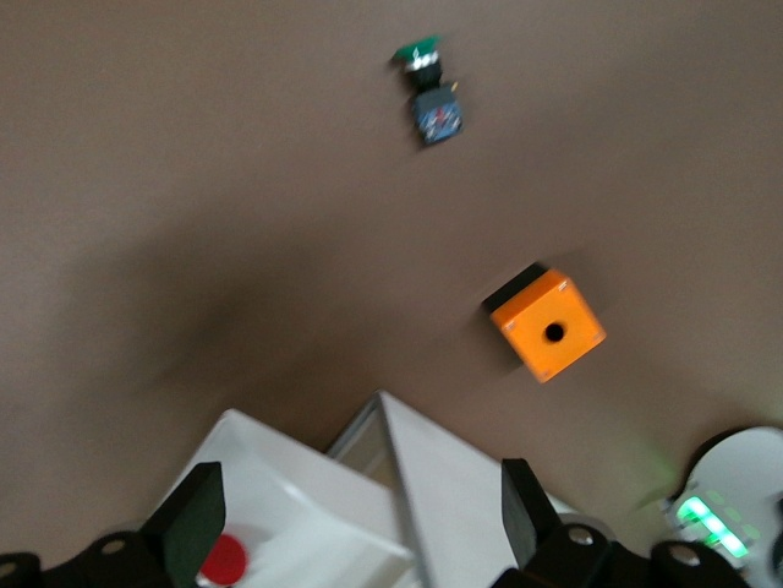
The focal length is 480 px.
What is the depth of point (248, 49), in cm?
38.2
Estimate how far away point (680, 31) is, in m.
0.420
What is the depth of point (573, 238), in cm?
47.4
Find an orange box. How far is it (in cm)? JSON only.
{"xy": [540, 311], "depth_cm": 42.7}
